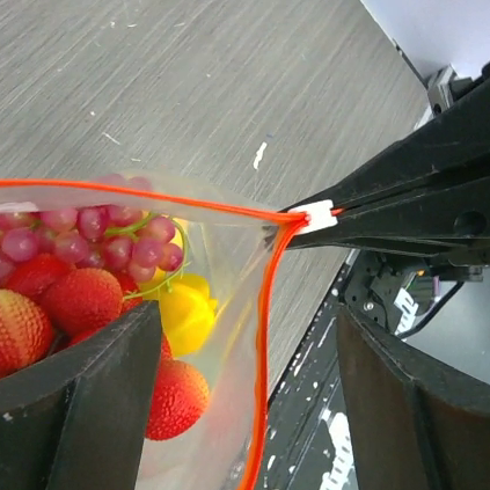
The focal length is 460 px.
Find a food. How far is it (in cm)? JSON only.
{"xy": [180, 399], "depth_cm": 22.5}
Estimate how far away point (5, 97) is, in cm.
34.7
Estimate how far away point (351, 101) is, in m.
0.550
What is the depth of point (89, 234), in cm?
25.6
